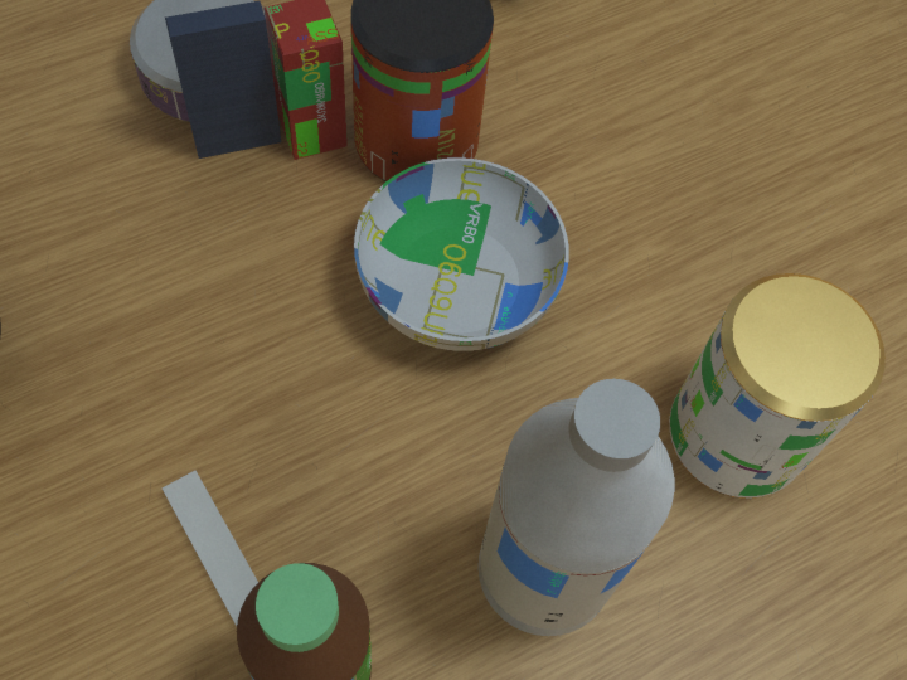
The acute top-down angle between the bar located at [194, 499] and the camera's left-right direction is 58 deg.
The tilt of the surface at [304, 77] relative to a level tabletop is 90 deg.
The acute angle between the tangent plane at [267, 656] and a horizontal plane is 62 deg.
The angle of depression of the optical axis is 63 deg.
